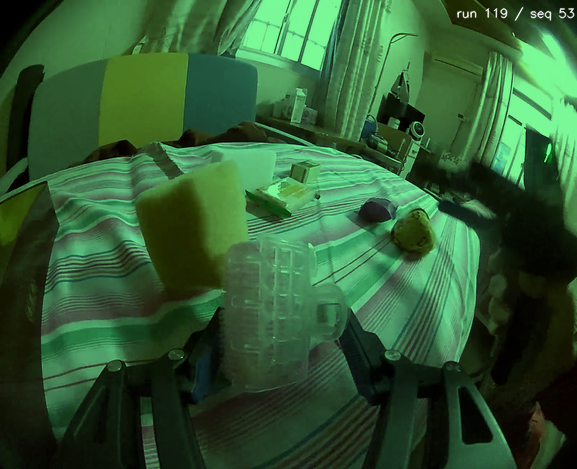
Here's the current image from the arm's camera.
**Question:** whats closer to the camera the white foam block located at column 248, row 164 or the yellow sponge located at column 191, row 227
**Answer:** The yellow sponge.

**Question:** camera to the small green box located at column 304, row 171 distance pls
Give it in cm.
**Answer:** 35.3 centimeters.

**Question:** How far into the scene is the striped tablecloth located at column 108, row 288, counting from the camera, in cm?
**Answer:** 11.7 centimeters.

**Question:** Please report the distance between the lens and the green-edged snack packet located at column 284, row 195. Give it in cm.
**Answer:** 25.7 centimeters.

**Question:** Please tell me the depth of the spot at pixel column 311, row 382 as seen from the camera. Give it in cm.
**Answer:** 10.6 centimeters.

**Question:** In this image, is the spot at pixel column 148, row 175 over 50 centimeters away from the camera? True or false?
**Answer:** False.

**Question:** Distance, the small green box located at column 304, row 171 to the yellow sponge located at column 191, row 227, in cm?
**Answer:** 28.7 centimeters.

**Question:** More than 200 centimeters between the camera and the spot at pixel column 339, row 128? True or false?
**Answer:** False.

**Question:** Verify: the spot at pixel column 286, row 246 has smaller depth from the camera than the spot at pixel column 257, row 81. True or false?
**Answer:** True.

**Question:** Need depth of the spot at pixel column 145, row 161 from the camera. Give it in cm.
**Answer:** 30.2 centimeters.

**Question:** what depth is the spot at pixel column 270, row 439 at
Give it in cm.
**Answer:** 7.8 centimeters.

